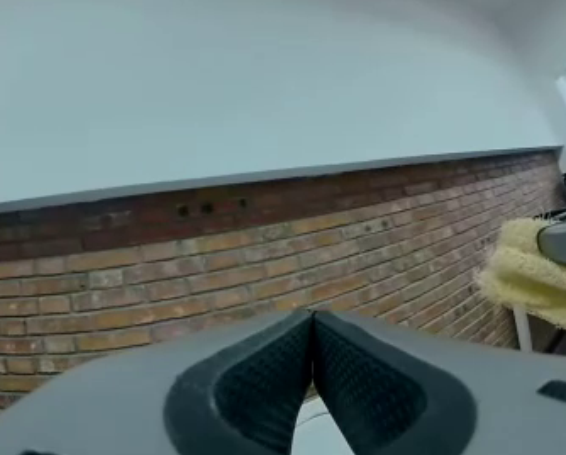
A string stretched from the spot at pixel (282,131) to the spot at pixel (477,258) would measure 1125 mm.
A string stretched from the spot at pixel (153,277) to the spot at pixel (471,280) would measure 1319 mm.
A string stretched from the spot at pixel (524,29) to the spot at pixel (197,294) would measure 3933 mm.
Relative to the camera, the spot at pixel (477,258) sits at a depth of 1084 mm.
By my estimate, the spot at pixel (282,131) is 778 mm from the camera.
Of the spot at pixel (471,280) and the spot at pixel (153,277), the more distant from the viewpoint is the spot at pixel (471,280).
